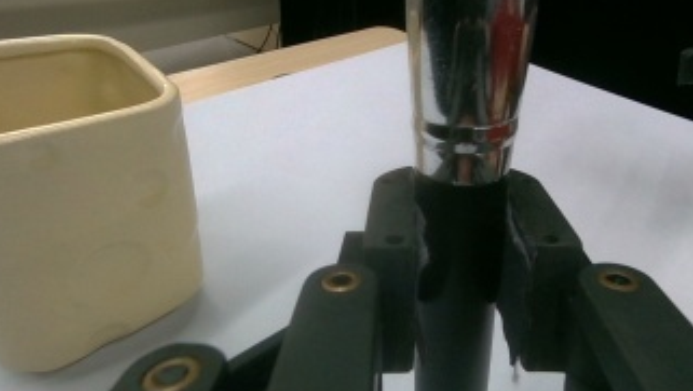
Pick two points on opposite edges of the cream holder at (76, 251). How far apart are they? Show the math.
True size ≈ 13.2 cm
Edges: (53, 38), (83, 354)
Size in pixels = √((83 − 53)² + (354 − 38)²) = 317 px
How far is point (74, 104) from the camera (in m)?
0.210
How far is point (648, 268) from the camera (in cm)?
29.9
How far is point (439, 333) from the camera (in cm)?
8.8
